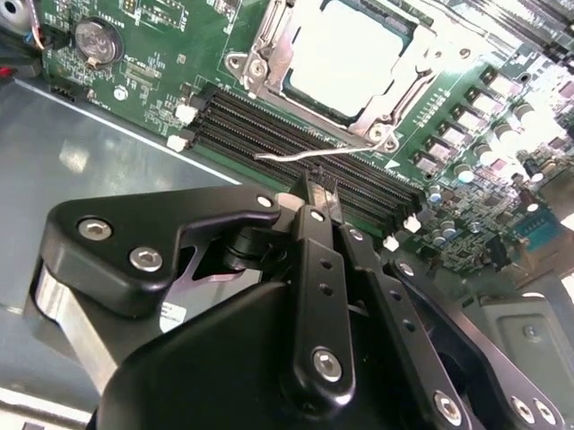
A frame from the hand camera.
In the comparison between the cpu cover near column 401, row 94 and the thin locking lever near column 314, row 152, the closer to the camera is the cpu cover.
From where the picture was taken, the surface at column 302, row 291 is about 8.1 cm away.
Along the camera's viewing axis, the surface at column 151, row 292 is 7.0 cm out.
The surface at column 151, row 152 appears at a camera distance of 20.7 cm.
